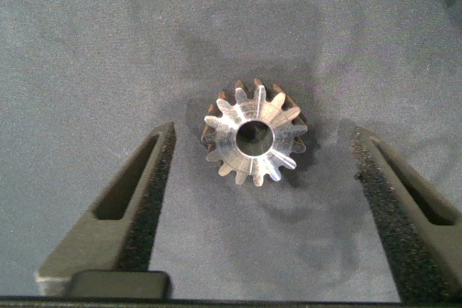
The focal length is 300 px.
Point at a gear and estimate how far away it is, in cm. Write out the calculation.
Location: (263, 118)
Opposite edges: (219, 169), (290, 98)
Apparent size = √((290 - 219)² + (169 - 98)²) = 100 px
Actual size ≈ 4.2 cm
Depth = focal length × actual size / apparent size = 300 × 4.2 / 100 = 12.6 cm
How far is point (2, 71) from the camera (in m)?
0.14
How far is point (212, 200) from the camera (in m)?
0.16
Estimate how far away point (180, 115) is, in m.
0.14
